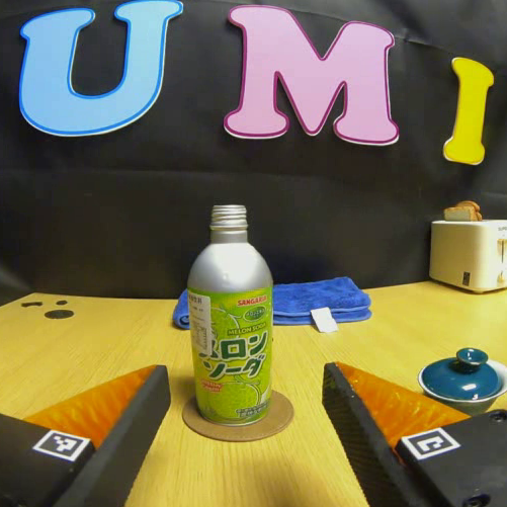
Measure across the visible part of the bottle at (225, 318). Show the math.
Physical size ≈ 5.9 cm
Endpoints: (189, 318), (272, 318)
Size in pixels = 272 - 189 = 83 px
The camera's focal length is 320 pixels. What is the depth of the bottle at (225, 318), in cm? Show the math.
Distance from the camera = focal length · physical size / size in pixels = 320 · 5.9 / 83 = 22.7 cm
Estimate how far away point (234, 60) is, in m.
0.528
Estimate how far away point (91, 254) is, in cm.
53.9
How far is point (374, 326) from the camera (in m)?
0.441
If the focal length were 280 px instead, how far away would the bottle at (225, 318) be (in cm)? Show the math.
Distance from the camera = focal length · physical size / size in pixels = 280 · 5.9 / 83 = 19.9 cm
